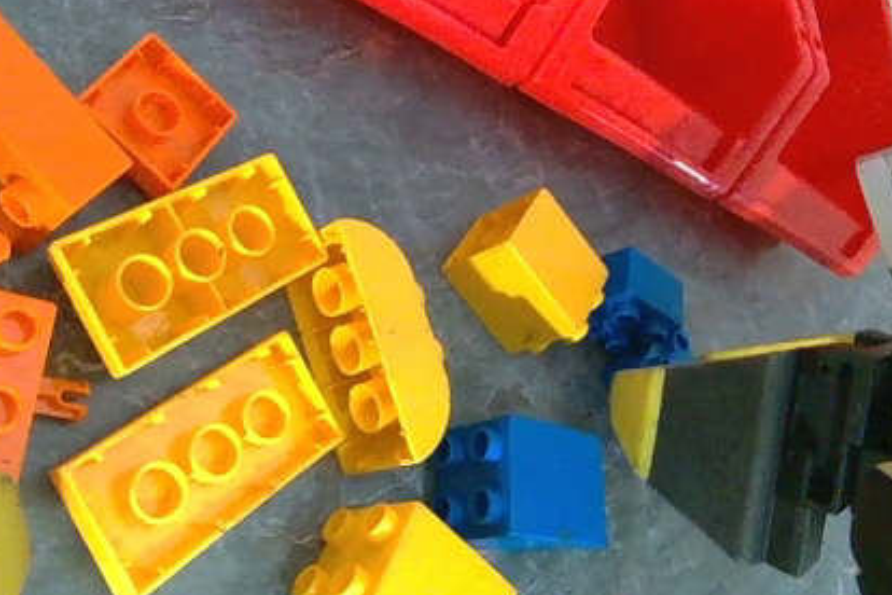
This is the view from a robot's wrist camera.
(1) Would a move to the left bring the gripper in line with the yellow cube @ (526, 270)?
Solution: no
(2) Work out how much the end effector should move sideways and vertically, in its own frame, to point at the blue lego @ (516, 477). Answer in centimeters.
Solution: 2.2 cm to the right, 9.4 cm down
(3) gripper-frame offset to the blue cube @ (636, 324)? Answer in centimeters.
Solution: 7.2 cm to the right, 10.0 cm down, 18.4 cm forward
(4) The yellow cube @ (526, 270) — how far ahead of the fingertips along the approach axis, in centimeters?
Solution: approximately 15.6 cm
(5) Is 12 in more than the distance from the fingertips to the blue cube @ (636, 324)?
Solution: yes
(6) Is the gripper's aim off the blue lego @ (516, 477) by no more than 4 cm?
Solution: no
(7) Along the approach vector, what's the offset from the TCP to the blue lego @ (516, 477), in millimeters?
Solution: approximately 103 mm
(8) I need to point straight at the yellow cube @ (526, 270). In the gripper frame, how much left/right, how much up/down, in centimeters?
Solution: 2.8 cm to the right, 6.1 cm down
